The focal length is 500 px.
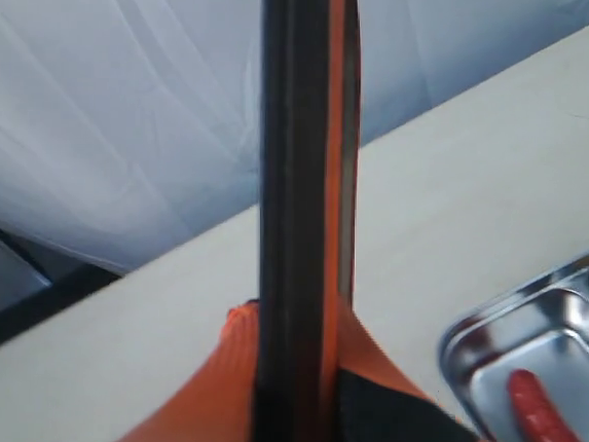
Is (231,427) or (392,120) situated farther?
(392,120)

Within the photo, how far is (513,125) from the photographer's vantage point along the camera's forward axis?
60.3 centimetres

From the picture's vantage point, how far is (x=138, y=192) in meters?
0.66

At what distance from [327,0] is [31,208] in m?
0.67

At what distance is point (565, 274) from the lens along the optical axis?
0.40 m

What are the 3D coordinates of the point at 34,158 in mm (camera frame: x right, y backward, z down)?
(-306, -595, -73)

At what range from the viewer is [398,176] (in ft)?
2.01

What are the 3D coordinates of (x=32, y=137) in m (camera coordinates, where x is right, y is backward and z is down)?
(-0.300, -0.578, -0.096)

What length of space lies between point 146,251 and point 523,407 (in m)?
0.52

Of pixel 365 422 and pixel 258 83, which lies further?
pixel 258 83

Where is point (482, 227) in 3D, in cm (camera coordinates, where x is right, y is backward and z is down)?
(19.2, -52.2, 0.7)

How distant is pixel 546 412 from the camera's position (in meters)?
0.36

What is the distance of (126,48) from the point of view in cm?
55.3

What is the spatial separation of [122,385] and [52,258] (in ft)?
2.12

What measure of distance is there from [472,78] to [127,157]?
0.49 m

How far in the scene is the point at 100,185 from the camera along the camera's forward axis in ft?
2.10

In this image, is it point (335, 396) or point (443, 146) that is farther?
point (443, 146)

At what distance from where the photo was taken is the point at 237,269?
600 millimetres

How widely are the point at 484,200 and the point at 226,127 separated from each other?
1.068ft

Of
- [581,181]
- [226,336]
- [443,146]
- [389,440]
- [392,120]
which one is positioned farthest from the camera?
[392,120]

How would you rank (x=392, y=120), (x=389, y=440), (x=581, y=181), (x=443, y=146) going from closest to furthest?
(x=389, y=440), (x=581, y=181), (x=443, y=146), (x=392, y=120)

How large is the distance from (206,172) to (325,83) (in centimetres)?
62.5

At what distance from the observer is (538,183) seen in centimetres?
53.5
